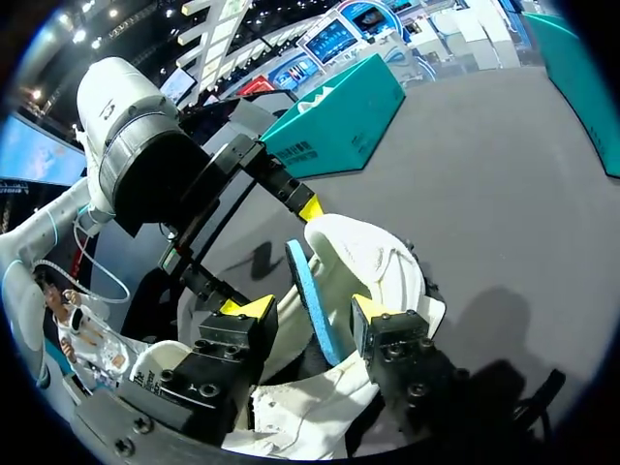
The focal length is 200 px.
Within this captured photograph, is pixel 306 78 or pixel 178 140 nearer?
pixel 178 140

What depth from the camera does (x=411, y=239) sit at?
204mm

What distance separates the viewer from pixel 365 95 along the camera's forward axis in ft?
1.114

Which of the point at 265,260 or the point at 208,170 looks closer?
the point at 208,170

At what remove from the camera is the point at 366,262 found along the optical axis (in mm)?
93

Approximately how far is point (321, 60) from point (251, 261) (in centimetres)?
729.2

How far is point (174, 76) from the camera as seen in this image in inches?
156.73

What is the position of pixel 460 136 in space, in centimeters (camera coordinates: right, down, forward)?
(21.7, -12.9, 22.8)

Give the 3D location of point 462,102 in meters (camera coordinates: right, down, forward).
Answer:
(0.280, -0.229, 0.262)

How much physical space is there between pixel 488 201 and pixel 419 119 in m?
0.249

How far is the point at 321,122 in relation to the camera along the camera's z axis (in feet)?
0.993

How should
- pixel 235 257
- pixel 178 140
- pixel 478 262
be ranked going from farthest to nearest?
pixel 235 257 → pixel 478 262 → pixel 178 140

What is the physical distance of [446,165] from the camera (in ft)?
0.731

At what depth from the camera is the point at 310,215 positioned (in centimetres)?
15.5

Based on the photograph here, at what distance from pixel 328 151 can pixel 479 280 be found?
31.6 centimetres

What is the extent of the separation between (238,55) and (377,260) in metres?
8.088

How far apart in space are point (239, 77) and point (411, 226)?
7.603 meters

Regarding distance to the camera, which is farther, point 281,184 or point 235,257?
point 235,257

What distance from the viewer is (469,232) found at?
0.157 meters

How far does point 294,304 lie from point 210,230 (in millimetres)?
2460

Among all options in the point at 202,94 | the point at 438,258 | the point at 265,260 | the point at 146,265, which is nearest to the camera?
the point at 438,258

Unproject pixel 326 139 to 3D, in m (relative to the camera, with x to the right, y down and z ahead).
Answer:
(0.021, -0.145, 0.332)

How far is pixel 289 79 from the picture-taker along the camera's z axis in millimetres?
5608
